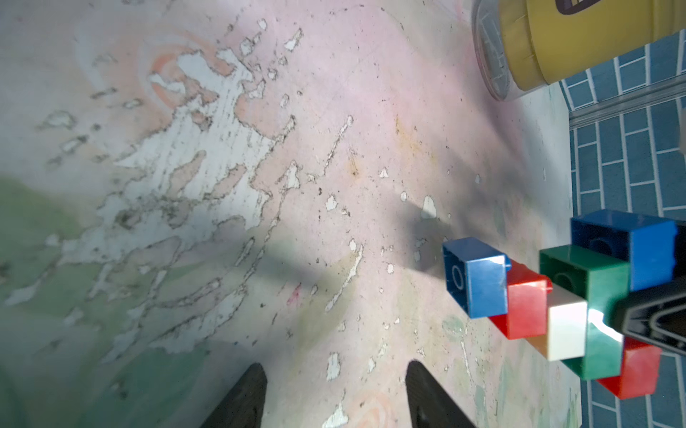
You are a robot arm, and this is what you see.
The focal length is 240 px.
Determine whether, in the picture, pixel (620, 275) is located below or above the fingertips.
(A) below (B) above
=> B
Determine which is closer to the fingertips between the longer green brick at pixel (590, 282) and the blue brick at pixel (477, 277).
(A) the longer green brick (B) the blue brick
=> B
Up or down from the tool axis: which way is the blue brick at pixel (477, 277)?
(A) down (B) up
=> B
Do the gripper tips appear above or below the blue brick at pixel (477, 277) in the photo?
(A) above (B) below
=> B
